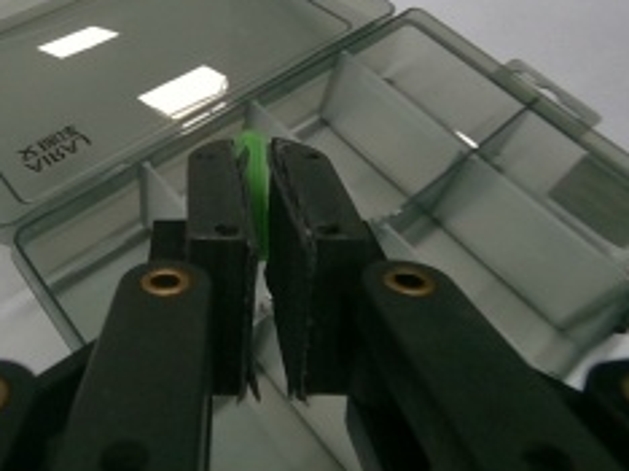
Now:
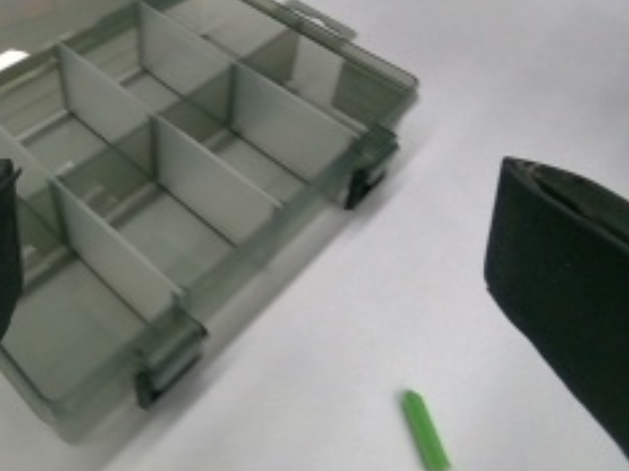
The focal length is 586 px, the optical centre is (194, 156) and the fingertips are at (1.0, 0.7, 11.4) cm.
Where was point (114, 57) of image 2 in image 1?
[296, 106]
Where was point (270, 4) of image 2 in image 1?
[489, 63]
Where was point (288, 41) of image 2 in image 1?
[518, 120]
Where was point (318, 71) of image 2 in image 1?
[540, 153]
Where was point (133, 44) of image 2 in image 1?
[319, 93]
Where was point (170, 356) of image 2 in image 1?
out of view
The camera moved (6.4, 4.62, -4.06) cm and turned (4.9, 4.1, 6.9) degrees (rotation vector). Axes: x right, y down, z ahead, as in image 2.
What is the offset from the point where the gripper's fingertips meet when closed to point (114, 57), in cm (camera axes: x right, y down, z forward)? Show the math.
Same point in image 1: (296, 106)
Lens distortion: small
Without the rotation = (296, 106) rotated by (-4.9, -4.1, -6.9) degrees = (249, 147)
Shift in x = 249 - 114 = 135 px
Pixels from centre = 249 - 194 = 55 px
Depth = (focal length · move right - pixels from centre · move ahead) / shift = (586 · 6.4 - 55 · (-4.06)) / 135 = (3750.4 - (-223.3)) / 135 = 3973.7 / 135 = 29.4 cm
Right of the camera = (x - centre x) · depth / focal length = (114 - 194) · 29.4 / 586 = -4.0 cm
Down from the camera = (y - centre y) · depth / focal length = (57 - 156) · 29.4 / 586 = -5.0 cm
Offset = (right, down, depth) - fingertips = (-4.0, -5.0, 29.4) - (1.0, 0.7, 11.4) = (-5.0, -5.7, 18.0) cm
If I closed now, would that point be between the fingertips? no
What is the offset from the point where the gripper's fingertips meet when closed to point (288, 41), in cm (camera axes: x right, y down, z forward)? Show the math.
Same point in image 1: (518, 120)
Lens distortion: small
Without the rotation = (518, 120) rotated by (-4.9, -4.1, -6.9) degrees = (461, 136)
Shift in x = 461 - 288 = 173 px
Pixels from centre = 461 - 194 = 267 px
Depth = (focal length · move right - pixels from centre · move ahead) / shift = (586 · 6.4 - 267 · (-4.06)) / 173 = (3750.4 - (-1084.02)) / 173 = 4834.42 / 173 = 27.9 cm
Right of the camera = (x - centre x) · depth / focal length = (288 - 194) · 27.9 / 586 = 4.5 cm
Down from the camera = (y - centre y) · depth / focal length = (41 - 156) · 27.9 / 586 = -5.5 cm
Offset = (right, down, depth) - fingertips = (4.5, -5.5, 27.9) - (1.0, 0.7, 11.4) = (3.5, -6.2, 16.5) cm
If I closed now, would that point be between the fingertips? no
